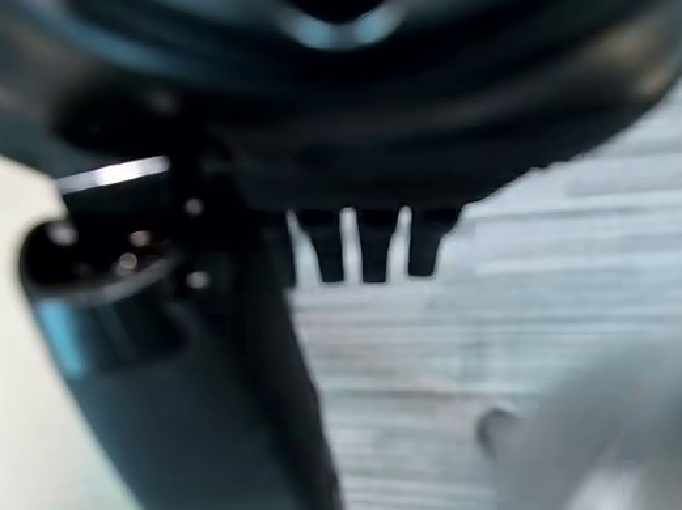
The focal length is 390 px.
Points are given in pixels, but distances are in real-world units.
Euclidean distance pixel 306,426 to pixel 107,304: 5.5 centimeters.
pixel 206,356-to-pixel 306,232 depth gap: 3.1 centimeters.
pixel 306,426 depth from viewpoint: 9.7 centimeters.
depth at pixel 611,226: 59.6 centimeters.
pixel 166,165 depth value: 6.4 centimeters.
